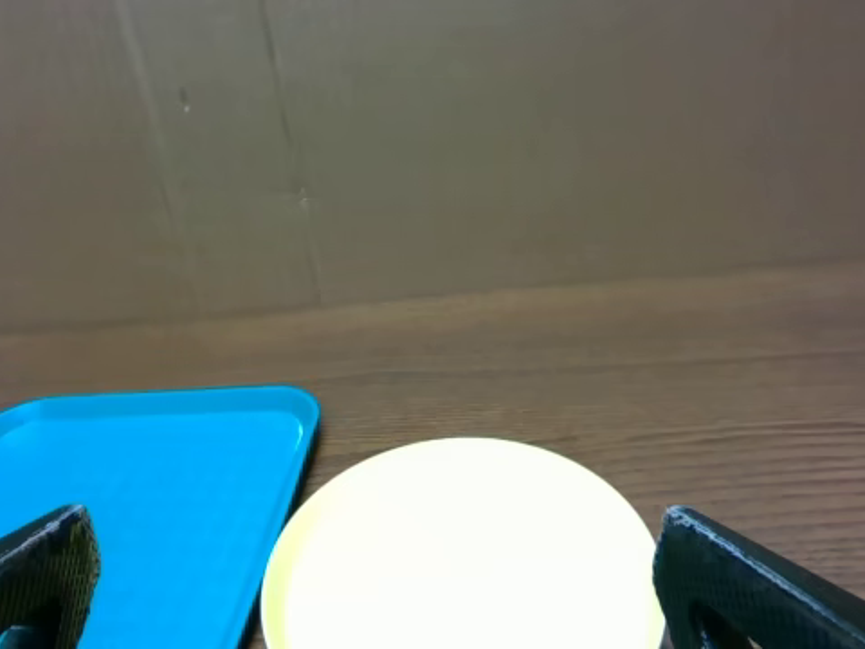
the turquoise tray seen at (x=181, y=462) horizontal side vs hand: Left
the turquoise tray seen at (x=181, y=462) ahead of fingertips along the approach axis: 27.3 centimeters
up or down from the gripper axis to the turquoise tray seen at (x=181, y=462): Down
